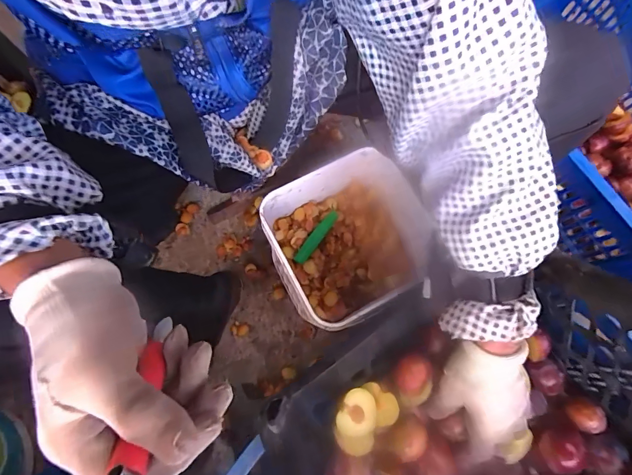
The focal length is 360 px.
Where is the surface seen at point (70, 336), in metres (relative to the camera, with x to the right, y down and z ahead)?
(-0.125, 0.050, 0.183)

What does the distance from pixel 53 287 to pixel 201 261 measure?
0.533 meters

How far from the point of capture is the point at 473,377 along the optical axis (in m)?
0.342

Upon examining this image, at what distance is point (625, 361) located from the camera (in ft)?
1.189

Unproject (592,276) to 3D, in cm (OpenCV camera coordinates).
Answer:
(27.7, 3.9, 36.1)

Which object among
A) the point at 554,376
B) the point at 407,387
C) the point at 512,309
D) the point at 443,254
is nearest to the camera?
the point at 512,309

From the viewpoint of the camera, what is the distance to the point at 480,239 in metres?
0.309

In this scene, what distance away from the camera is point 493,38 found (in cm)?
23.6

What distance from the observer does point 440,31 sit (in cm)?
22.6

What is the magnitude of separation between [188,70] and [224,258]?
1.393ft

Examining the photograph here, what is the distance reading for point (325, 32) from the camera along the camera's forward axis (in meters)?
0.380

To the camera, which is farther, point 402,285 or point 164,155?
point 402,285

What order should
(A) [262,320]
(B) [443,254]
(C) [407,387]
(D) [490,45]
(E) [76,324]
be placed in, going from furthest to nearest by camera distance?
(A) [262,320] → (B) [443,254] → (C) [407,387] → (D) [490,45] → (E) [76,324]

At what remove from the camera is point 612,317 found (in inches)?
13.60

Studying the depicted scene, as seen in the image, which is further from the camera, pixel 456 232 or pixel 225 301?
pixel 225 301

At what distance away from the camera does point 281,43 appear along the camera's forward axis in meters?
0.379

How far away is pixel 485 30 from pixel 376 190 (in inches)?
15.24

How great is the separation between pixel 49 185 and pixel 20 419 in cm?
64.4

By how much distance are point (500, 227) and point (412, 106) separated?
0.126 m

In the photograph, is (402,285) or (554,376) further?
(402,285)

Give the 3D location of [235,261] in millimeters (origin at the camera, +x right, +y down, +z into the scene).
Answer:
(-165, 49, 735)

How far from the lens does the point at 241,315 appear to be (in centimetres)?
69.9

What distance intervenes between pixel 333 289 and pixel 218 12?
1.449ft
